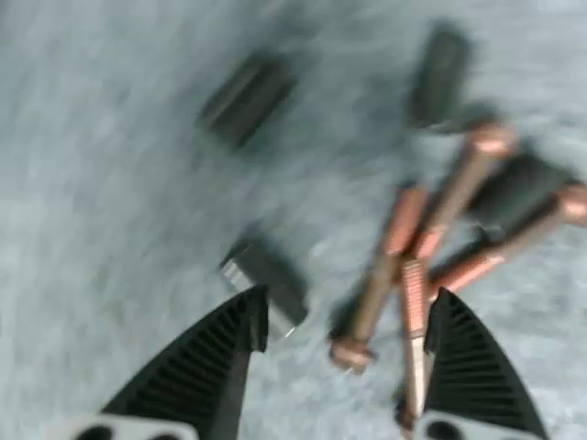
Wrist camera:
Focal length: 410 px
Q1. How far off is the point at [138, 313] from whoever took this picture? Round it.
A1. The photo places the point at [138, 313] at a depth of 15 cm.

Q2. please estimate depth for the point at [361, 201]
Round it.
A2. From the look of it, the point at [361, 201] is 16 cm from the camera.

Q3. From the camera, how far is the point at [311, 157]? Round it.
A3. The camera's distance to the point at [311, 157] comes out to 15 cm.

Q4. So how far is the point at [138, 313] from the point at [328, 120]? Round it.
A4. The vector from the point at [138, 313] to the point at [328, 120] has a length of 10 cm.

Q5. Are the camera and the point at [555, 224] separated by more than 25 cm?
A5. no

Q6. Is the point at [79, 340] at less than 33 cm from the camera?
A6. yes

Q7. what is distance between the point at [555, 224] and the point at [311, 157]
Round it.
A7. A string stretched from the point at [555, 224] to the point at [311, 157] would measure 10 cm.

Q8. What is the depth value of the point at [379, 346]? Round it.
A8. The estimated depth of the point at [379, 346] from the camera is 16 cm.

